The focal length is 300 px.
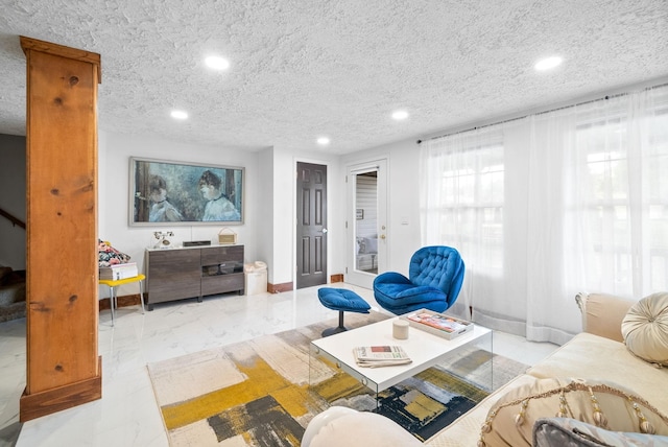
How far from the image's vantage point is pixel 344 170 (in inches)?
221

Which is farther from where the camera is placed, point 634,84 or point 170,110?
point 170,110

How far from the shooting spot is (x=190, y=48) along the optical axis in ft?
6.66

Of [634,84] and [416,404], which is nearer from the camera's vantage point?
[416,404]

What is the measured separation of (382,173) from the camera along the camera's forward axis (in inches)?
192

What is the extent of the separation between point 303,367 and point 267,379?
0.31 m

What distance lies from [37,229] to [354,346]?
2133 millimetres

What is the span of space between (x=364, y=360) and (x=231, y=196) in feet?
13.0

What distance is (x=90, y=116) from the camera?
6.73 feet

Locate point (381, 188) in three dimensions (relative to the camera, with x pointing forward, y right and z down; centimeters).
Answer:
(490, 76, -56)

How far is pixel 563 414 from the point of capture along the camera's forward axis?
0.65 m

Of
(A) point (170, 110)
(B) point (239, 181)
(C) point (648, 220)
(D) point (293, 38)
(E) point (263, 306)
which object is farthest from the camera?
(B) point (239, 181)

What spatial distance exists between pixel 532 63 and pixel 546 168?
122 centimetres

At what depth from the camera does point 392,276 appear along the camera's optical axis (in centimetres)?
359

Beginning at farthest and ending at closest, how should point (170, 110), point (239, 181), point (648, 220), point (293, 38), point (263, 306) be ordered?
point (239, 181), point (263, 306), point (170, 110), point (648, 220), point (293, 38)

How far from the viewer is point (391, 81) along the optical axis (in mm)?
2529

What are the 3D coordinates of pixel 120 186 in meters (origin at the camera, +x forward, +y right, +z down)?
(4.18, -2.93, -0.51)

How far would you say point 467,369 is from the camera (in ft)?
8.14

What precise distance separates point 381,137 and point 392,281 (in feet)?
6.76

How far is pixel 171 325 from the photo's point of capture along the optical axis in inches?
138

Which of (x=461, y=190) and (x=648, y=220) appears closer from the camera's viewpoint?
(x=648, y=220)

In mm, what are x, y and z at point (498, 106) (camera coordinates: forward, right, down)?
(3090, 1667, -1191)

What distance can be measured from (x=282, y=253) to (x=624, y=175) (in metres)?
4.18
